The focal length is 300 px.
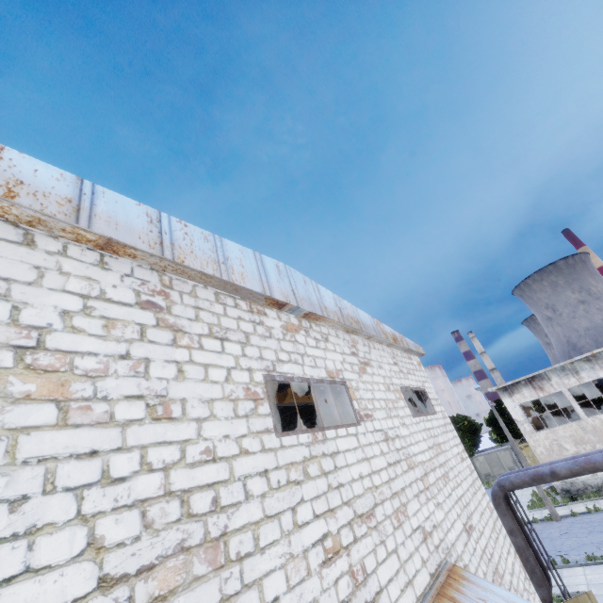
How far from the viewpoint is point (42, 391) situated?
2768 mm

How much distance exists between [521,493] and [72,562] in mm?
43791

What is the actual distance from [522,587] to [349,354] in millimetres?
9112

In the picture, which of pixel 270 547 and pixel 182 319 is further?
pixel 182 319

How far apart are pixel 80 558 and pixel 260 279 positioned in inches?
181

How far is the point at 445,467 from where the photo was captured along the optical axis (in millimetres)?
9406

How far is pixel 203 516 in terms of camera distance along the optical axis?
10.7 feet

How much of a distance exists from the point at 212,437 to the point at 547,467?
50.3 ft

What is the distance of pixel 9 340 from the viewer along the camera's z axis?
109 inches

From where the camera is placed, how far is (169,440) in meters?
3.41

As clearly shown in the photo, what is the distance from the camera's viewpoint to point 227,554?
3258 mm

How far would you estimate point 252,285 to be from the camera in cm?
580

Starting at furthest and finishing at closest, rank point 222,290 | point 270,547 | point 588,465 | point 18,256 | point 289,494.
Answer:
point 588,465 > point 222,290 > point 289,494 > point 270,547 > point 18,256

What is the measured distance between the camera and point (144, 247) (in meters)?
4.20

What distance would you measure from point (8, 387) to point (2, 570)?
1.31 meters

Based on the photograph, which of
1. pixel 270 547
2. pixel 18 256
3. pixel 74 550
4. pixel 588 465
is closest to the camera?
pixel 74 550

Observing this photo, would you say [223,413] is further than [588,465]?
No

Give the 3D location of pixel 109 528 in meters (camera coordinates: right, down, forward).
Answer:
(-1.68, 1.98, 2.63)

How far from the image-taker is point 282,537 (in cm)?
386

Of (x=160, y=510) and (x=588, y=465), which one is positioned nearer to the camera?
(x=160, y=510)

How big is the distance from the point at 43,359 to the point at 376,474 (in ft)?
19.9

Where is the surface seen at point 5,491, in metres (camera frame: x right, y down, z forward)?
(-2.25, 1.44, 2.29)

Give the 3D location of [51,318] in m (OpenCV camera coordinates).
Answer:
(-2.60, 0.18, 3.13)
